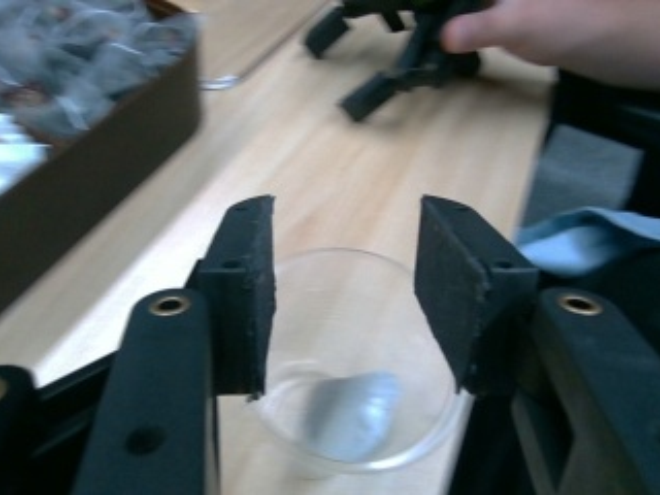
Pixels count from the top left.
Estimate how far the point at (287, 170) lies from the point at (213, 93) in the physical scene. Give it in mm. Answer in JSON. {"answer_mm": 93}
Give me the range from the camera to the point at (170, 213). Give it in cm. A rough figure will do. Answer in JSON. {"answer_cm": 27}
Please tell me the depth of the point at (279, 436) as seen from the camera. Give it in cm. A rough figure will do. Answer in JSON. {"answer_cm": 20}
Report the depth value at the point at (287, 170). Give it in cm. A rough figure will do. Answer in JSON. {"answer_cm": 30}
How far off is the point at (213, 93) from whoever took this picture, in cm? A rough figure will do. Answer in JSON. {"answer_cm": 34}
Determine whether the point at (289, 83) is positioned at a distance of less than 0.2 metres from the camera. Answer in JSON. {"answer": false}
